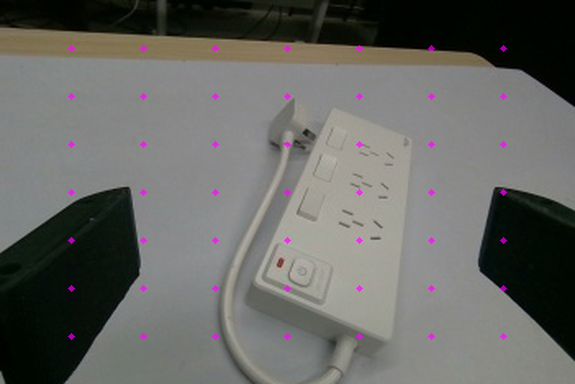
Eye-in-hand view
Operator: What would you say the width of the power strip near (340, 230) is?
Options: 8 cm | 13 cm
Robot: 8 cm
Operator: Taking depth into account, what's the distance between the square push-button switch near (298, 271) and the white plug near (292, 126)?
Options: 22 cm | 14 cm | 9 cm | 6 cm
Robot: 14 cm
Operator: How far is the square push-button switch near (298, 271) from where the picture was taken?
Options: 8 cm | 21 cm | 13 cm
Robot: 21 cm
